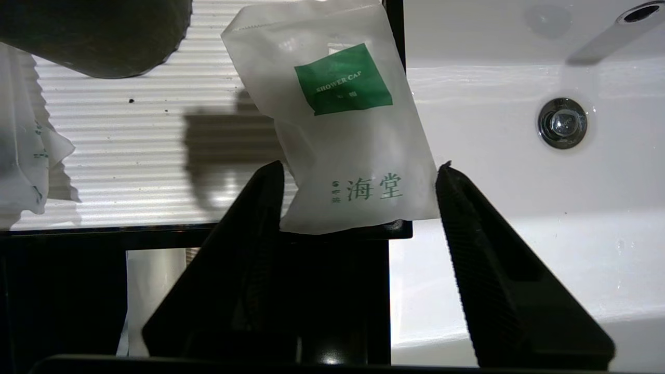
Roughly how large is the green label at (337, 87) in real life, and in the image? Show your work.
Actual size ≈ 2.9 cm
Opposite edges: (306, 99), (378, 73)
Size in pixels = √((378 − 306)² + (99 − 73)²) = 77 px
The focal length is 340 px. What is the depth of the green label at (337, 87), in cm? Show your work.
Depth = focal length × actual size ÷ size in pixels = 340 × 2.9 ÷ 77 = 12.8 cm
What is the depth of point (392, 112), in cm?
12.5
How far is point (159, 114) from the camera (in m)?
0.13
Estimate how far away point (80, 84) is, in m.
0.13
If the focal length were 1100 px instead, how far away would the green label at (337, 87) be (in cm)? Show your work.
Depth = focal length × actual size ÷ size in pixels = 1100 × 2.9 ÷ 77 = 41.4 cm
